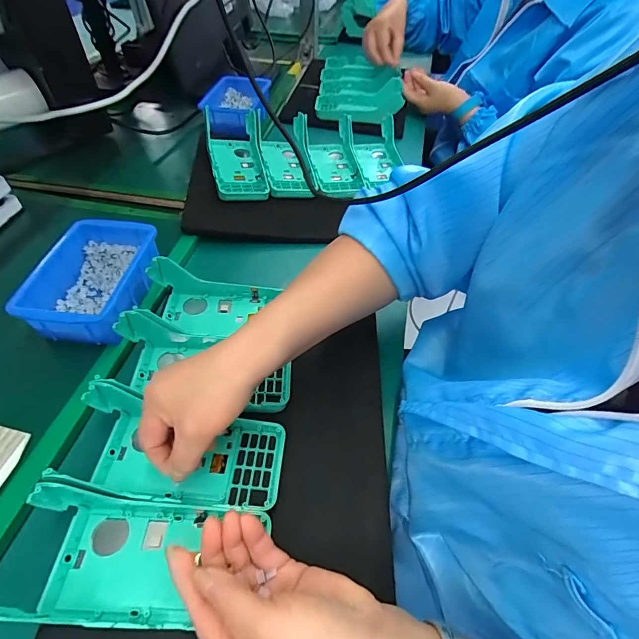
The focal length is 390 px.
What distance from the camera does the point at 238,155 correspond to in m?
0.619

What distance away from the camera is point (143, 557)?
292 mm

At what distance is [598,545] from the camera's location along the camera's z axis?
0.170 metres

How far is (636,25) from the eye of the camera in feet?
1.881

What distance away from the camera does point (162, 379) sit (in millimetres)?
281

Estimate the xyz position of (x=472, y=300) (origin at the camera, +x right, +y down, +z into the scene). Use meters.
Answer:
(0.115, -0.014, 0.290)

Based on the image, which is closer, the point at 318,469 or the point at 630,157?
the point at 630,157

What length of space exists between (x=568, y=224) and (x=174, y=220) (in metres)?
0.471

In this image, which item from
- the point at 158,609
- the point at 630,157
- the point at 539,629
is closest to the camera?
the point at 630,157

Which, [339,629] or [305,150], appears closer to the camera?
[339,629]

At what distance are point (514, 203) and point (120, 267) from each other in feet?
1.354

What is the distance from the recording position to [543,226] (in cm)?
24.0

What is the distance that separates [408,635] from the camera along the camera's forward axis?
22.0cm

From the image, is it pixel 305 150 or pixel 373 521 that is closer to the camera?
pixel 373 521

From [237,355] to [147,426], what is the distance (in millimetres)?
83

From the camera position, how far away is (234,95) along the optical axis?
0.740 metres

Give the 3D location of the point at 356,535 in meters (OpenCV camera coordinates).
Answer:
(0.031, 0.184, 0.329)

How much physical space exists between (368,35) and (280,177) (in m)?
0.358

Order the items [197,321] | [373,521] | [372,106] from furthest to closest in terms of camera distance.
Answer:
[372,106], [197,321], [373,521]

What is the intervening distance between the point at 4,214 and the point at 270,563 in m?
0.570

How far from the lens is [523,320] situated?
0.253 meters

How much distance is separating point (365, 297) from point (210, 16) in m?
0.612

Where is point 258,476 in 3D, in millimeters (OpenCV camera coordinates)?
(-53, 137, 335)
